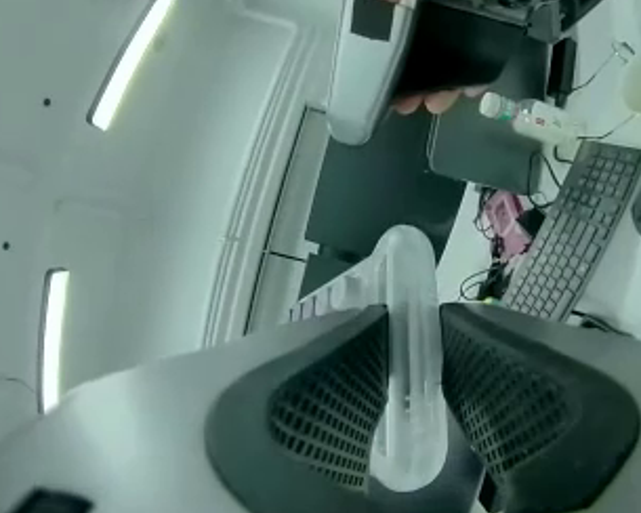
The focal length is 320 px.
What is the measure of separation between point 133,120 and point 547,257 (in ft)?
11.530

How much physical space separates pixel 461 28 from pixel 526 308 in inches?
18.16

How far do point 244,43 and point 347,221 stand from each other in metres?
3.214

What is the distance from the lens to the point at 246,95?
10.083ft

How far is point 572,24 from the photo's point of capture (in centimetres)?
39.5

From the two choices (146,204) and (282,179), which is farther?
(282,179)

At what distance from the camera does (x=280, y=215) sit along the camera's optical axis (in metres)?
3.677

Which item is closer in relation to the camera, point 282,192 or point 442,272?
point 442,272

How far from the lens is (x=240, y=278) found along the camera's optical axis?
134.67 inches

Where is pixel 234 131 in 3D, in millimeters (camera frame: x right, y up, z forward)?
(-922, 1214, 3115)

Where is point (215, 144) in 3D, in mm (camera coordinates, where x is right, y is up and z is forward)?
(-1107, 1077, 3139)

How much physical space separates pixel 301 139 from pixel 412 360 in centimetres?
375.9

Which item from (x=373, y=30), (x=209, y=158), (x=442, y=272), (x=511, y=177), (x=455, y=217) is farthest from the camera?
(x=209, y=158)

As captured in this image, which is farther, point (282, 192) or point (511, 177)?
point (282, 192)

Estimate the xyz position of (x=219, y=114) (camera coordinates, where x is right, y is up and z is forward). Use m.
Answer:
(-1.102, 1.388, 3.104)

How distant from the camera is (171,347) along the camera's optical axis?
3416 mm

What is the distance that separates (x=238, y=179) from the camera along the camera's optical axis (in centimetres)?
302.3

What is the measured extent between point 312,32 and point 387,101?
3.869 m

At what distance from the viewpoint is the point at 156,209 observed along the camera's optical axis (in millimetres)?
3249

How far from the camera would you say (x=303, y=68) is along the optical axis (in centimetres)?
322.0

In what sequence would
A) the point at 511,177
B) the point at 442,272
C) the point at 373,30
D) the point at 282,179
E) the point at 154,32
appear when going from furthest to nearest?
the point at 282,179, the point at 154,32, the point at 442,272, the point at 511,177, the point at 373,30

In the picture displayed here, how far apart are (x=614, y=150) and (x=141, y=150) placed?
12.274 feet

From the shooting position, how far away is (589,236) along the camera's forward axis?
13.87 inches
